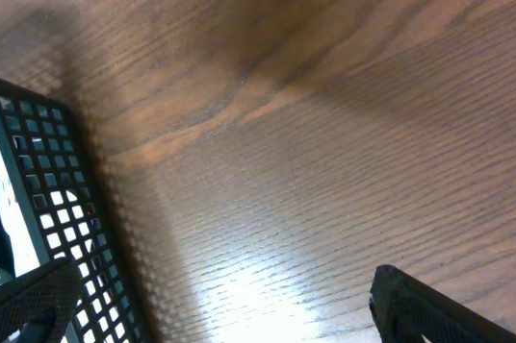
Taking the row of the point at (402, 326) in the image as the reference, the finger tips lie above it.
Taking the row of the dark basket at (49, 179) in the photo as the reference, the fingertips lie below it.
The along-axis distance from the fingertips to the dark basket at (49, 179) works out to 11 cm.
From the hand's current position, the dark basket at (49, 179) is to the left.
